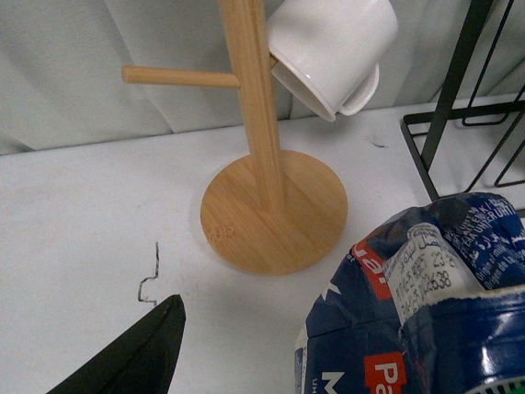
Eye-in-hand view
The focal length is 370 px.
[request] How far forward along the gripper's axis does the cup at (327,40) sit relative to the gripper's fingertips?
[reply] 143 mm
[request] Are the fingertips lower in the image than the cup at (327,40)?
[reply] yes
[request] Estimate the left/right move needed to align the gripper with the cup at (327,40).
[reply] 9 mm to the right
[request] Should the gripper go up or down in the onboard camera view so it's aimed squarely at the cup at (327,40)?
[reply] up
